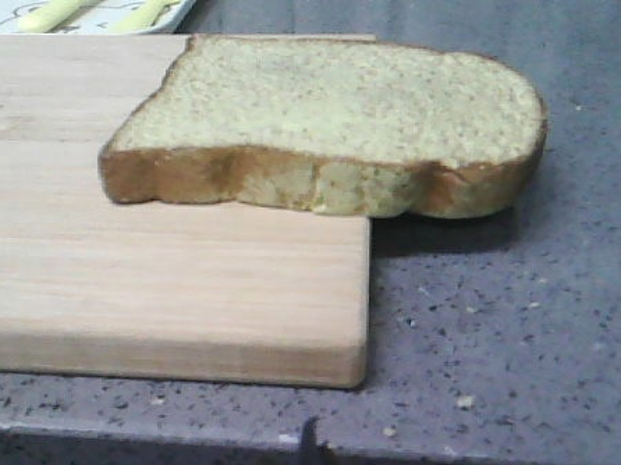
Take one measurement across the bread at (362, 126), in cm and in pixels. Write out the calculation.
Actual span ≈ 14.1 cm
Endpoints: (131, 113), (545, 138)
Apparent span = √((545 - 131)² + (138 - 113)²) = 415 px
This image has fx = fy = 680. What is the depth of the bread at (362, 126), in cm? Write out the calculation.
Depth = focal length × actual span / apparent span = 680 × 14.1 / 415 = 23.1 cm
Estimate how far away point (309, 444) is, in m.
0.12
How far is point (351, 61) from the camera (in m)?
0.28
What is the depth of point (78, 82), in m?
0.31
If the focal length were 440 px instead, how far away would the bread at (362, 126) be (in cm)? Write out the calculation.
Depth = focal length × actual span / apparent span = 440 × 14.1 / 415 = 14.9 cm
